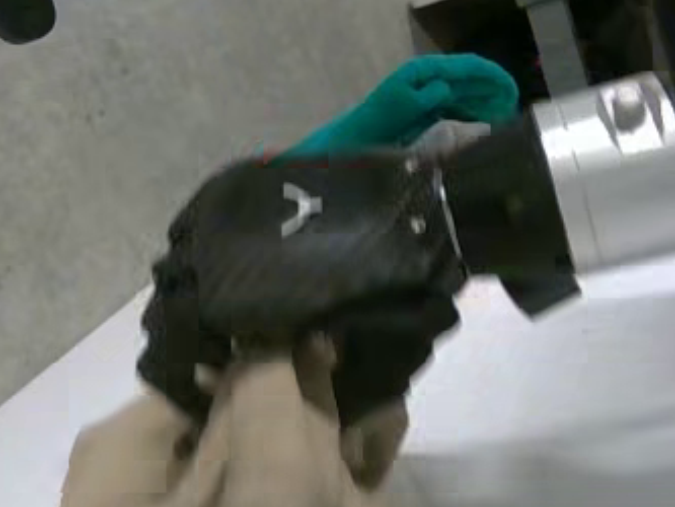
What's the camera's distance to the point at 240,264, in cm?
It's about 28.1 centimetres away.
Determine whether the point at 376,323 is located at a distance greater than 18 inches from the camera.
No.
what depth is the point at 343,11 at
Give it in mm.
1493 millimetres, roughly.
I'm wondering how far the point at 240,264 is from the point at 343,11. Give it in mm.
1299 millimetres
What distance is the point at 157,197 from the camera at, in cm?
100.9 centimetres.
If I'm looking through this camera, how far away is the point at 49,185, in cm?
86.9 centimetres, roughly.
